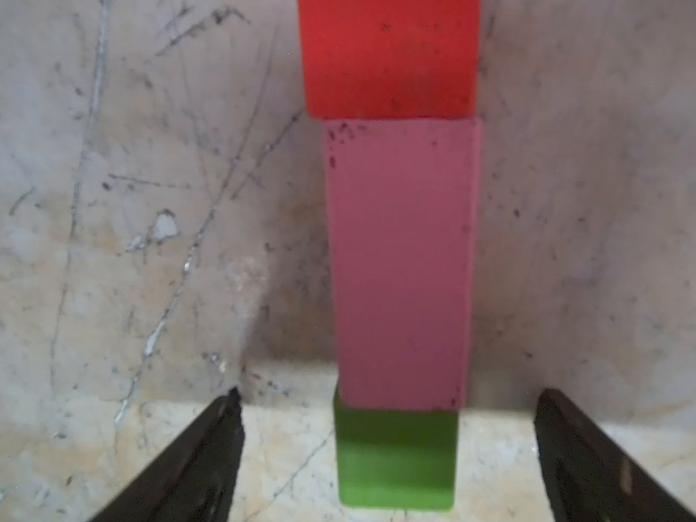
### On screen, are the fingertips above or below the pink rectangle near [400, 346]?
Below.

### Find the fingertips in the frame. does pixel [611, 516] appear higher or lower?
Lower.

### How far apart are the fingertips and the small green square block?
0.7 centimetres.

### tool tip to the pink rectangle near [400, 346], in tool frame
Right: 0.4 centimetres; up: 3.0 centimetres; back: 0.4 centimetres.

